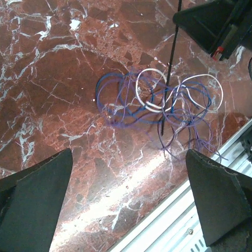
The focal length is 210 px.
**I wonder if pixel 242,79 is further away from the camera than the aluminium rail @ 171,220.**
yes

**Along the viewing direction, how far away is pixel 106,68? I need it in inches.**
13.2 in

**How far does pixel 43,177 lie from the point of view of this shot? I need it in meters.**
0.100 m

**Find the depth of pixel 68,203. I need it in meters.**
0.297 m

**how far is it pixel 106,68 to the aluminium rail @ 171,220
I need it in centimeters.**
28.3 cm

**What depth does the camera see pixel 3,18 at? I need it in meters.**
0.287 m

